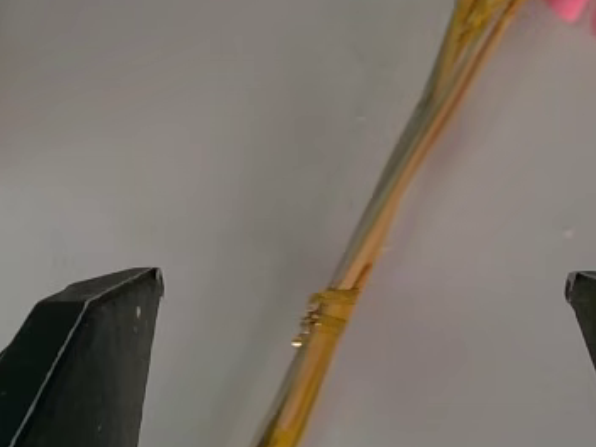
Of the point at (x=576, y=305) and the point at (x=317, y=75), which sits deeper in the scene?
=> point at (x=317, y=75)
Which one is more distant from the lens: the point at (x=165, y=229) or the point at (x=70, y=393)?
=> point at (x=165, y=229)
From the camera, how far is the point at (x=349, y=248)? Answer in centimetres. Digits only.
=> 14.2
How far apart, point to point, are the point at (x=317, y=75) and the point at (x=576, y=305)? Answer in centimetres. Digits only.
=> 8.2
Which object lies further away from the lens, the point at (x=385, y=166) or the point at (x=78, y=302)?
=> point at (x=385, y=166)
